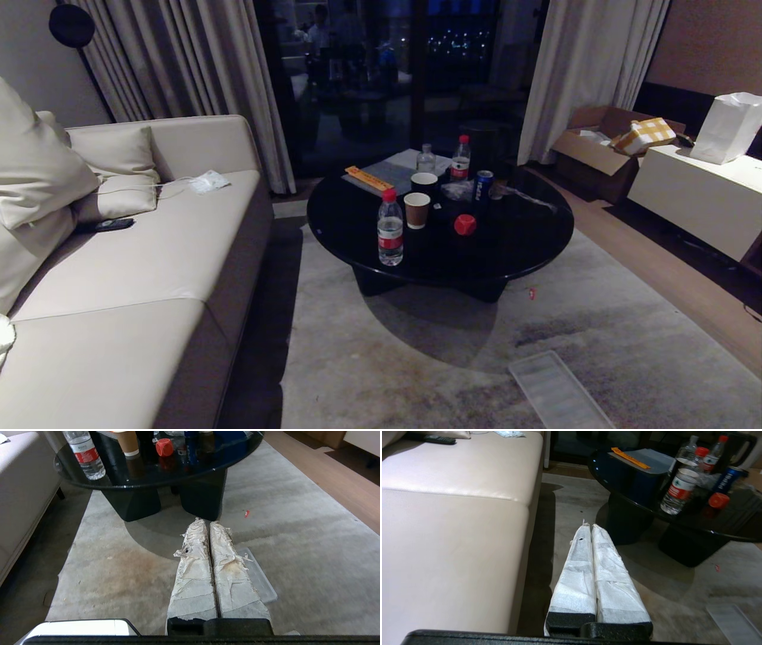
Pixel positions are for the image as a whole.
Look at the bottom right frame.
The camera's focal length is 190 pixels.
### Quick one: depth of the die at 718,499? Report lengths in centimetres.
74.5 centimetres

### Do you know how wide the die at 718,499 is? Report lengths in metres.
0.064 metres

